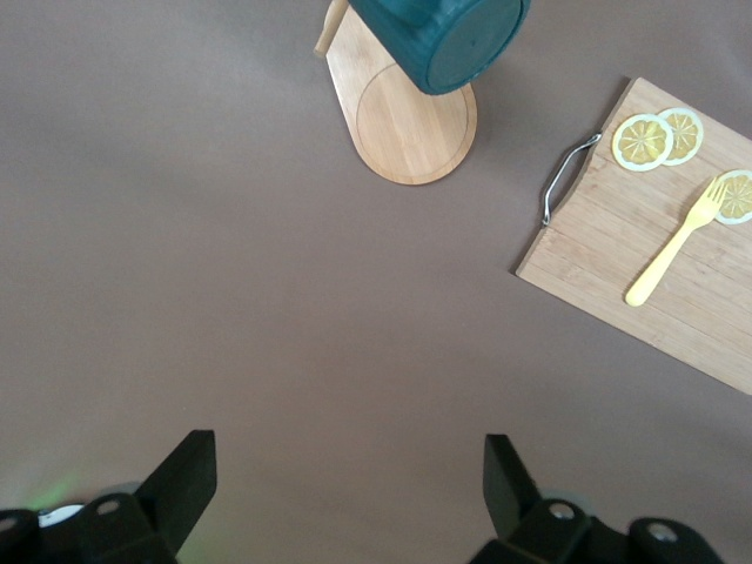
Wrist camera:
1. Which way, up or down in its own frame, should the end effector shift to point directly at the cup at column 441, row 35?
up
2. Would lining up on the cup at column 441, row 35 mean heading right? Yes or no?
yes
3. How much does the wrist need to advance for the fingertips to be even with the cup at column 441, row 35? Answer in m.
0.076 meters
